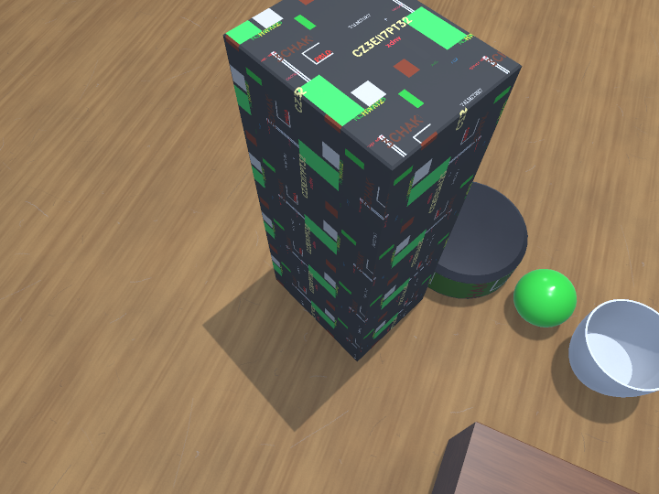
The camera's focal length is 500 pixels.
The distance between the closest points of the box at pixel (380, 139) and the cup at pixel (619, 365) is 10 cm.
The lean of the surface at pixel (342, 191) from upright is 0 degrees.
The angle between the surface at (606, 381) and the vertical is 2 degrees.
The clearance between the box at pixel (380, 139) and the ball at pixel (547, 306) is 6 cm.
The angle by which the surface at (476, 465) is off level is 0 degrees.
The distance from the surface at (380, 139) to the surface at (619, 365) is 27 cm.
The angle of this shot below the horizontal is 61 degrees.
